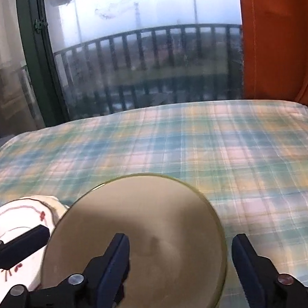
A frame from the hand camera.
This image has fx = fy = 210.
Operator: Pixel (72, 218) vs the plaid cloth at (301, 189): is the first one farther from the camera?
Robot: no
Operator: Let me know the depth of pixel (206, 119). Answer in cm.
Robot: 47.3 cm
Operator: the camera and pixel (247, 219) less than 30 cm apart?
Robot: yes
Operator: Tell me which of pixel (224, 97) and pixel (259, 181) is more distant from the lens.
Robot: pixel (224, 97)
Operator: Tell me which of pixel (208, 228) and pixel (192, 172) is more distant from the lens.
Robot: pixel (192, 172)
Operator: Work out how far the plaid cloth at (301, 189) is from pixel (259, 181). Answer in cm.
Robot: 6.6 cm
